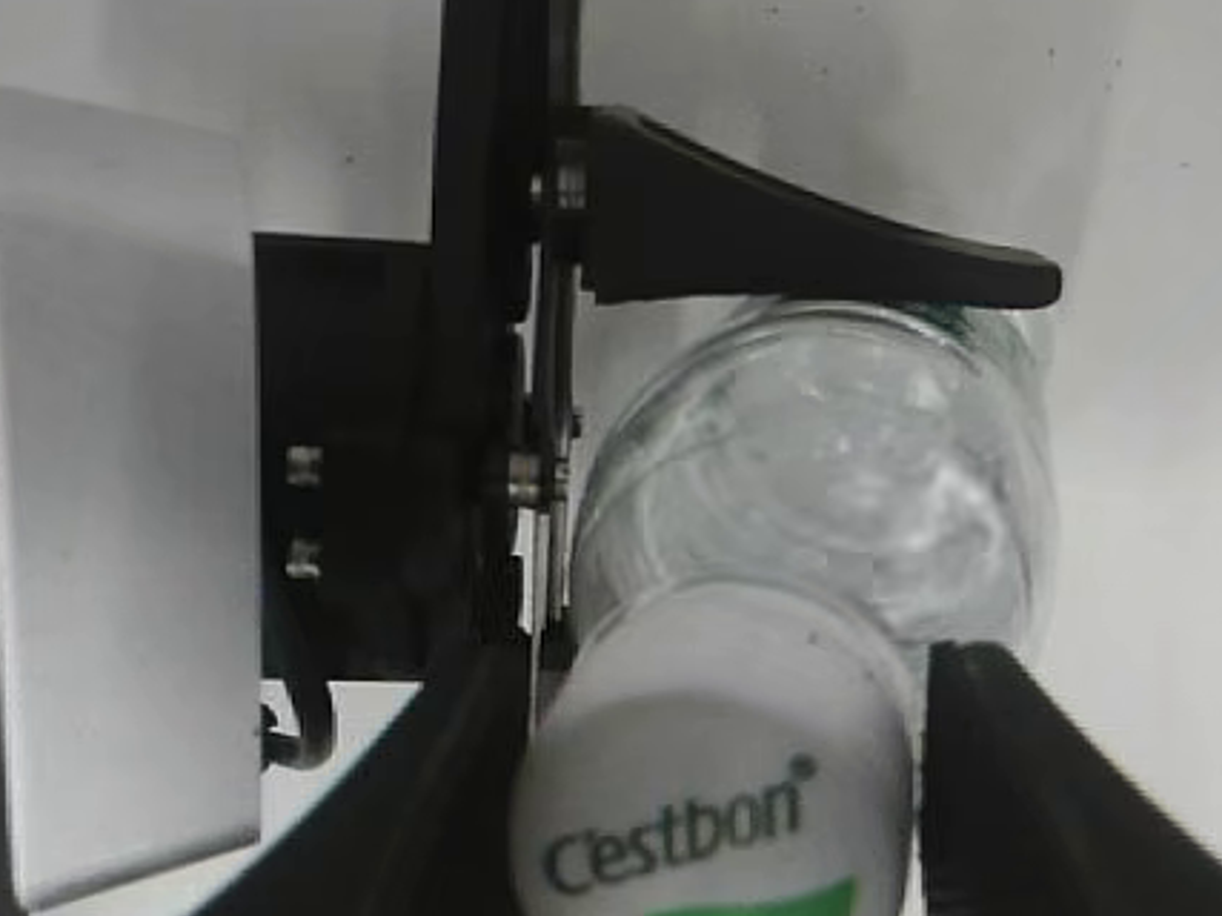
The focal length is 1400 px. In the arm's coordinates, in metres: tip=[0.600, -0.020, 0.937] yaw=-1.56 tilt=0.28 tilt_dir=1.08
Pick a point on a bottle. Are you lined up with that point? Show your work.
Bottle: pixel (822, 465)
Going straight down, the gripper lands at: (730, 748)
Gap right in the picture ≈ 0.002 m
Gap up in the picture ≈ 0.015 m
Picture right, in the arm's axes = (cos(yaw), sin(yaw)) = (cos(-1.56), sin(-1.56)) = (0.011, -1.000)
Picture up, in the arm's axes = (-sin(yaw), cos(yaw)) = (1.000, 0.011)
Move = gap right · picture right + gap up · picture up = 0.002 · (0.011, -1.000) + 0.015 · (1.000, 0.011) = (0.015, -0.002) m
Target = tip + move = (0.600, -0.020) + (0.015, -0.002) = (0.615, -0.022) m
Distance to move = √(0.015² + (-0.002)²) = 0.015 m
Lined up (within 0.02 m)? 0.015 < 0.02, so yes
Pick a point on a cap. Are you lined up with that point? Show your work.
Cap: pixel (722, 794)
Going straight down, the gripper lands at: (730, 748)
Gap right in the picture ≈ 0.004 m
Gap up in the picture ≈ 0.007 m, ignoring height (the point only appears below the landing spot because of the viewpoint)
Picture right, in the arm's axes = (cos(yaw), sin(yaw)) = (cos(-1.56), sin(-1.56)) = (0.011, -1.000)
Picture up, in the arm's axes = (-sin(yaw), cos(yaw)) = (1.000, 0.011)
Move = gap right · picture right + gap up · picture up = 0.004 · (0.011, -1.000) + 0.007 · (1.000, 0.011) = (0.007, -0.004) m
Target = tip + move = (0.600, -0.020) + (0.007, -0.004) = (0.607, -0.024) m
Distance to move = √(0.007² + (-0.004)²) = 0.008 m
Lined up (within 0.02 m)? 0.008 < 0.02, so yes
